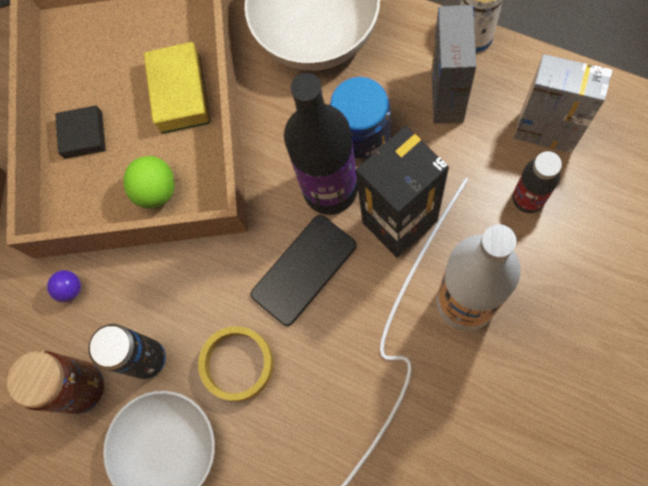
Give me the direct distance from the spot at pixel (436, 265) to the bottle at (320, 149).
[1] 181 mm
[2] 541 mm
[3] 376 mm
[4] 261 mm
4
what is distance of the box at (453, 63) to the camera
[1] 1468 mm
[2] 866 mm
2
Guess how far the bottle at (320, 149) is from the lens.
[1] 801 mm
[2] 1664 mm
1
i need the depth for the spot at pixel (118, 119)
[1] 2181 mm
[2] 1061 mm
2
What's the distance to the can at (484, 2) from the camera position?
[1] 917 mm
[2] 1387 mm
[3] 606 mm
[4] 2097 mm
1
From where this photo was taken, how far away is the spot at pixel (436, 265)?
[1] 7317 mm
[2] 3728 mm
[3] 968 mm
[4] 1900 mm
3
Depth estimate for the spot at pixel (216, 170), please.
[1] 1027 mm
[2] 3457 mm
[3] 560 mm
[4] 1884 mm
1
